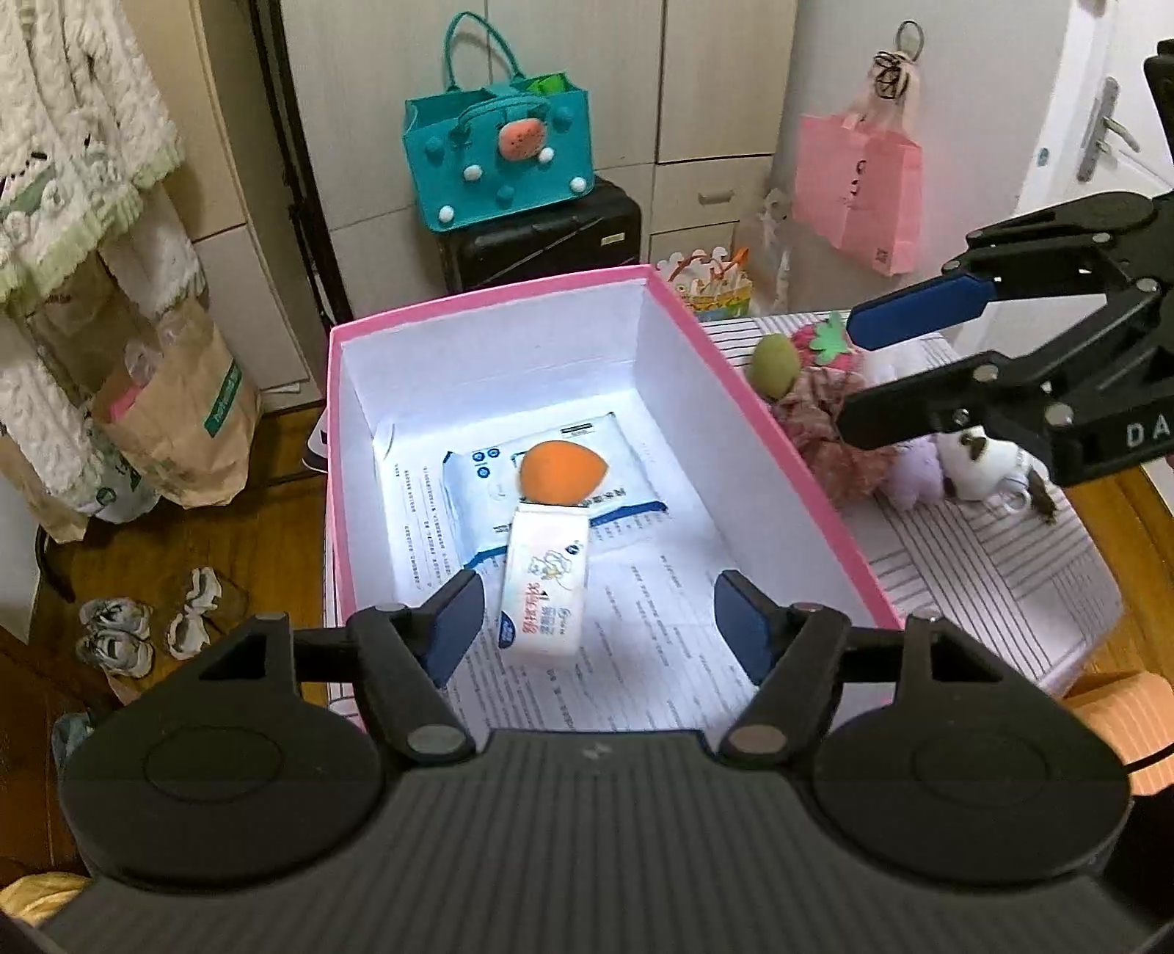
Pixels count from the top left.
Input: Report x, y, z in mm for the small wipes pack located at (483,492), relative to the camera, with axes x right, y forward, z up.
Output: (-64, 319, -22)
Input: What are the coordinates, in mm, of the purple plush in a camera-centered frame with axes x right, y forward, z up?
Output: (221, 327, -19)
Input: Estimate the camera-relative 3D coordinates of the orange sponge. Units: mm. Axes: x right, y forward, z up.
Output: (-17, 299, -10)
